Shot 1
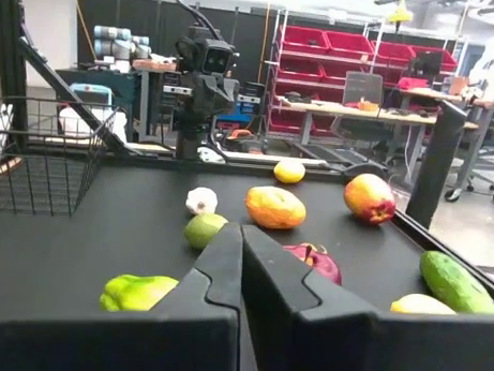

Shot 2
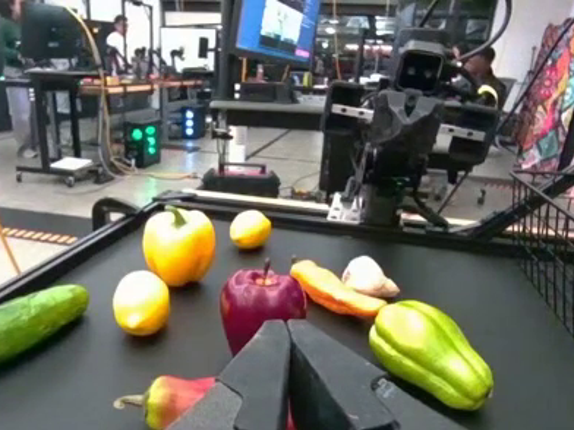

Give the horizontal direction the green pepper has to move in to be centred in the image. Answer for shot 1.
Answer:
right
